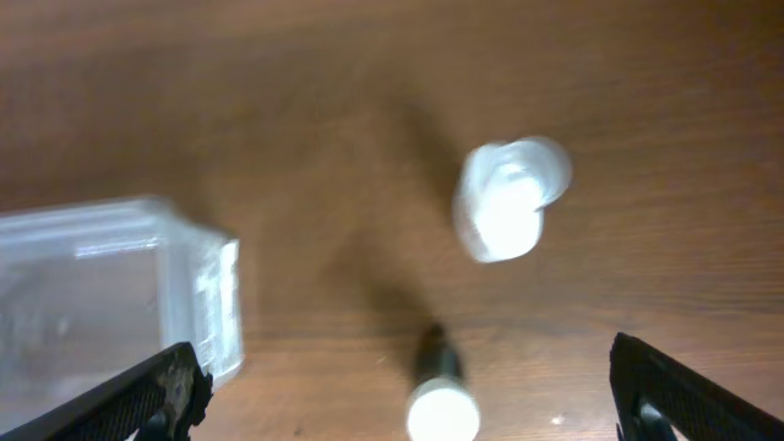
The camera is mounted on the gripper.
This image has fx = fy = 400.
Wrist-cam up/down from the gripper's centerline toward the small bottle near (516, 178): up
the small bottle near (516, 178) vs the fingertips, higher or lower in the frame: higher
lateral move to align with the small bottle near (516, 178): right by 0.055 m
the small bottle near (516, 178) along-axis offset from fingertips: 0.094 m
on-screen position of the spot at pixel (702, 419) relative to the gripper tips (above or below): below
